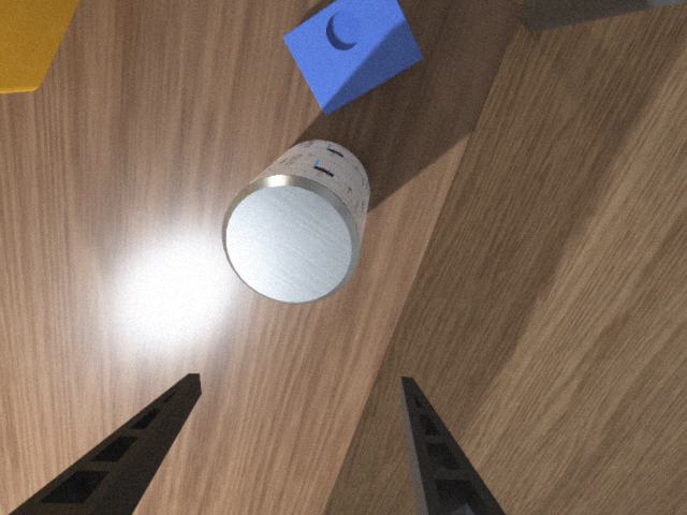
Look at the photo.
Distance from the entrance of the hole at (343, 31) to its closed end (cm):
0.4
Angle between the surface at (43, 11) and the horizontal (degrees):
90
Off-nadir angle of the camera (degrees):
26
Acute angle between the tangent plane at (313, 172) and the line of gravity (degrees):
0
